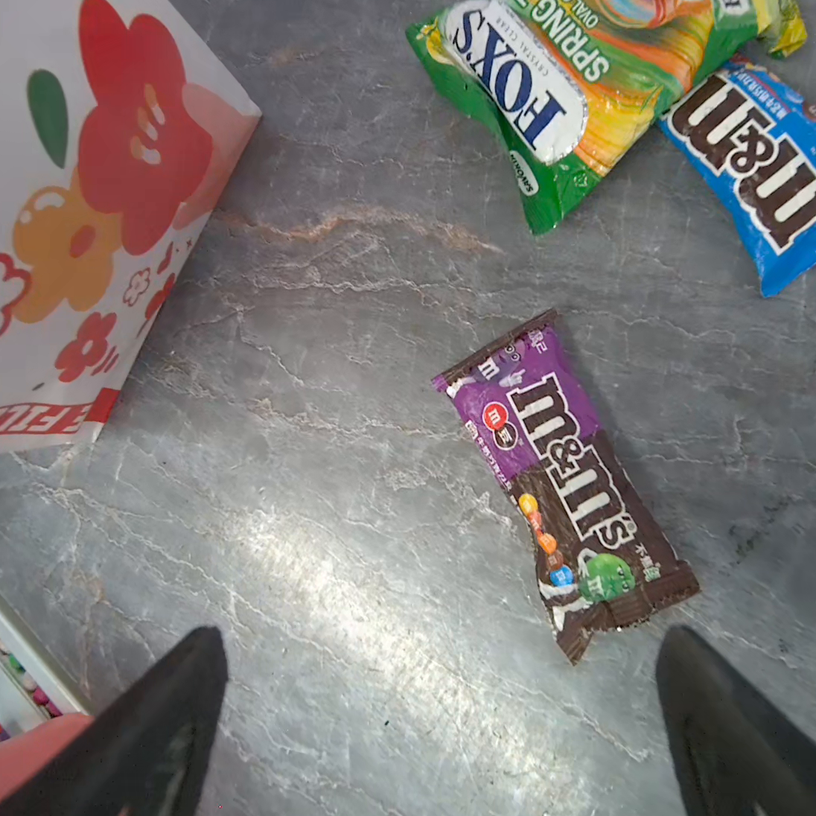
- Would a gripper starting at the right edge of the image have less or more risk of hitting the green packet near x=602, y=24 than one at the left edge?
- More
- If a flashlight at the green packet near x=602, y=24 were aimed straight at the blue pack near x=805, y=186, which way across the photo would its beam point, right or left?
- Right
